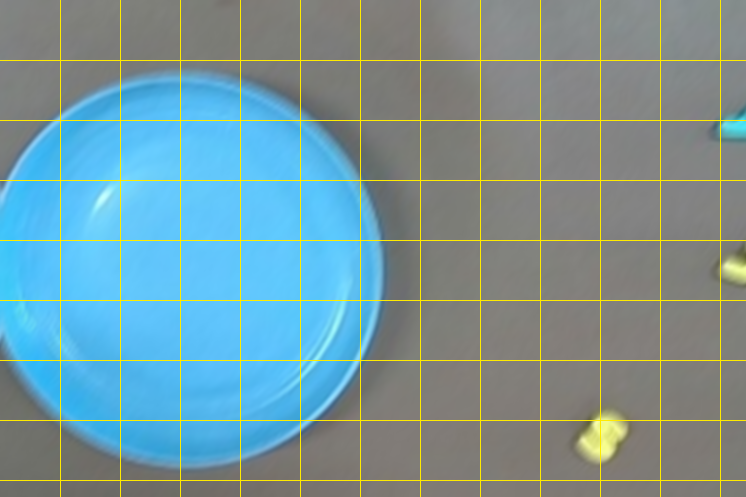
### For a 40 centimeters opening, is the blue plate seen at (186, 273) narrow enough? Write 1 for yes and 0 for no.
1

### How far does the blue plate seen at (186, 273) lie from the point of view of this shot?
about 56.3 centimeters

